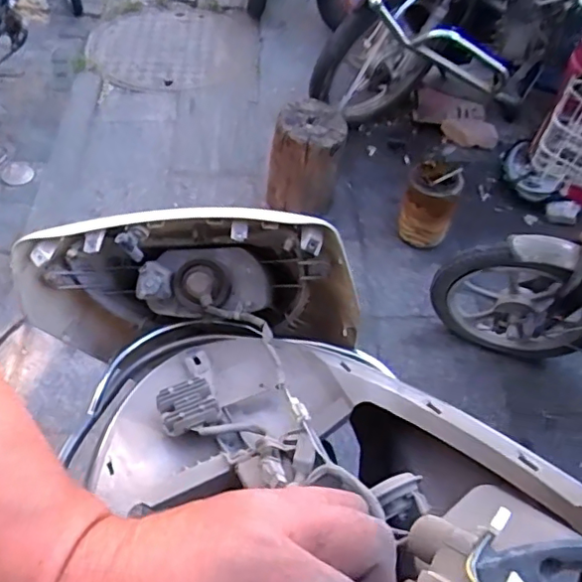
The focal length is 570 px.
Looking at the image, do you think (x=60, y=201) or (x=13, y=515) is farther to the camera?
(x=60, y=201)

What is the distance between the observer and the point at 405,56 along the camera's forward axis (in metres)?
1.88

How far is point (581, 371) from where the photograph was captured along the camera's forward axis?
1.50 meters

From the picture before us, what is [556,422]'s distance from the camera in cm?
140.4

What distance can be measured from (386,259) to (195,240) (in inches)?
40.96

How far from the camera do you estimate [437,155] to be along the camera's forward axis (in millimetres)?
2101

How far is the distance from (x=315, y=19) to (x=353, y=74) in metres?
0.71

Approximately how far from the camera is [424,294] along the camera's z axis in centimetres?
165.4

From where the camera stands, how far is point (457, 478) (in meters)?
0.56

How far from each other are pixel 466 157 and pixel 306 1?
1.05 m

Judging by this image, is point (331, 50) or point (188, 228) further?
point (331, 50)

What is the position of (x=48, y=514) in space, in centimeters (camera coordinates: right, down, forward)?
(-9.7, 9.0, 22.8)

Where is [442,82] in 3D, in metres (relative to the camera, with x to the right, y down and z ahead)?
(0.572, -0.785, 2.157)

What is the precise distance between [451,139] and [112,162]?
1.20 meters

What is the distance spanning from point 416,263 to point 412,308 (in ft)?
0.67

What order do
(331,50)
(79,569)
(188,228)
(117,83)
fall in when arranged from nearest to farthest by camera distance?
(79,569) < (188,228) < (331,50) < (117,83)

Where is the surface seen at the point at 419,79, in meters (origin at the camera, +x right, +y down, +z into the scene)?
(0.478, -0.784, 2.124)

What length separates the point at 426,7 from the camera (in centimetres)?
180.1

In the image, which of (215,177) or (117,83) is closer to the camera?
(215,177)

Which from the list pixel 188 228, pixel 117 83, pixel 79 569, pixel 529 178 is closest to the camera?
pixel 79 569

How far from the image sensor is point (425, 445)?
600mm

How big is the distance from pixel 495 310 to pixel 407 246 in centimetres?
44.7

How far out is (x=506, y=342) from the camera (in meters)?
1.50
